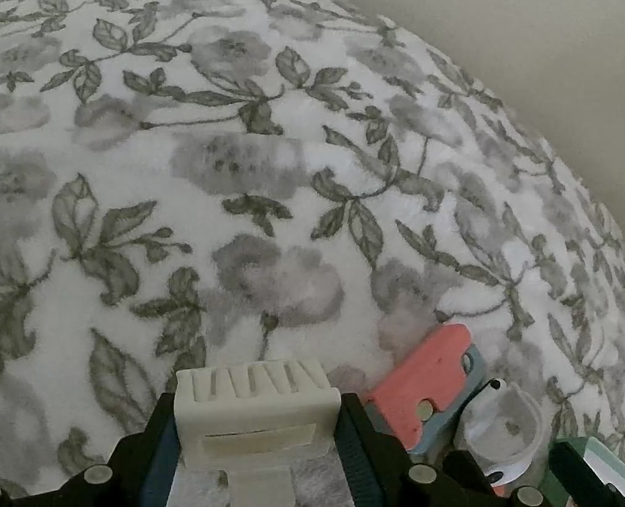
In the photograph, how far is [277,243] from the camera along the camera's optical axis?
197mm

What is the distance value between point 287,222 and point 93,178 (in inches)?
4.29

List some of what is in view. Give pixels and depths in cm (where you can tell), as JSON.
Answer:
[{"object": "ring", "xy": [508, 428]}, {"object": "white slotted plastic block", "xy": [255, 417], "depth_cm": 10.0}, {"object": "floral blanket", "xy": [134, 191], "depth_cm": 18.2}]

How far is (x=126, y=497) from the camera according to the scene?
0.061m

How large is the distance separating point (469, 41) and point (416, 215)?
11.12 inches

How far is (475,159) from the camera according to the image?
0.946ft

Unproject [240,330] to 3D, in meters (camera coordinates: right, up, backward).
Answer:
(-0.033, -0.036, -0.172)

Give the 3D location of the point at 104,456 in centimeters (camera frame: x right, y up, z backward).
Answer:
(-8.7, -8.5, -12.7)

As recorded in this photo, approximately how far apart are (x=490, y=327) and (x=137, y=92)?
27.0cm

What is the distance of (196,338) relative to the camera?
0.163 meters

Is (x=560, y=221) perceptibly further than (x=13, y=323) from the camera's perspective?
Yes

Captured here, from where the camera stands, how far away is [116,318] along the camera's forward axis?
0.155 meters

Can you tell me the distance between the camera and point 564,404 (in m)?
0.222

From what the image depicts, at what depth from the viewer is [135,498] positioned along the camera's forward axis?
60 mm

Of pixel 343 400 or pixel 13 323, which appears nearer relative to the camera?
pixel 343 400

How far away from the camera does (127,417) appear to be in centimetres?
13.8

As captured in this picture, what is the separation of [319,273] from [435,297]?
72 mm

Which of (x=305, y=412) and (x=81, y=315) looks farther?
(x=81, y=315)
